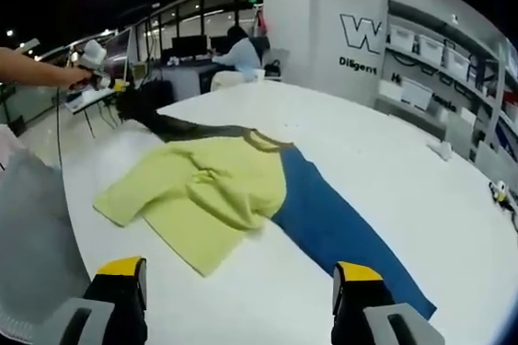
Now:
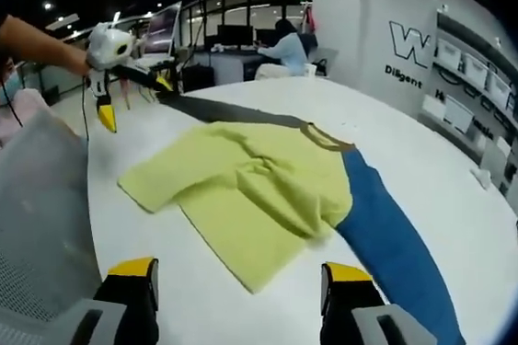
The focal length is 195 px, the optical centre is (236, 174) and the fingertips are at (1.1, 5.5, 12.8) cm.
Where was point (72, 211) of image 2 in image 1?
[58, 233]
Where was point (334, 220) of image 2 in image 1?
[269, 212]
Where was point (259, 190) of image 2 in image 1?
[204, 197]
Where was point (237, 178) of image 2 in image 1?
[187, 190]
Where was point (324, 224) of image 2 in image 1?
[257, 218]
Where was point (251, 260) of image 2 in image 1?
[201, 252]
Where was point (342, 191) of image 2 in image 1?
[277, 187]
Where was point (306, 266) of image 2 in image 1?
[247, 252]
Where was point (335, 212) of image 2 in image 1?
[267, 206]
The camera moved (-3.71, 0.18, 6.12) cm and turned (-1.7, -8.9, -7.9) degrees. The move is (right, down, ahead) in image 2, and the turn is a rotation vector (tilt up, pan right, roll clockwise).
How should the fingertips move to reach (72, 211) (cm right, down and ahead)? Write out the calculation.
Match in image 1: (58, 233)
Lens distortion: too large to triangulate
Depth: about 20.8 cm
Right of the camera: about -24.2 cm
Down from the camera: about 5.5 cm
From the fingertips = (right, down, depth) - fingertips = (-24.2, 5.5, 20.8) - (1.1, 5.5, 12.8) = (-25.3, 0.0, 8.0) cm
Between the fingers? no
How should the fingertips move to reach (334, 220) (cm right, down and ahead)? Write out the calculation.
Match in image 1: (269, 212)
Lens distortion: too large to triangulate
Depth: about 21.7 cm
Right of the camera: about 12.3 cm
Down from the camera: about 5.8 cm
From the fingertips = (right, down, depth) - fingertips = (12.3, 5.8, 21.7) - (1.1, 5.5, 12.8) = (11.2, 0.3, 8.9) cm
Between the fingers? no
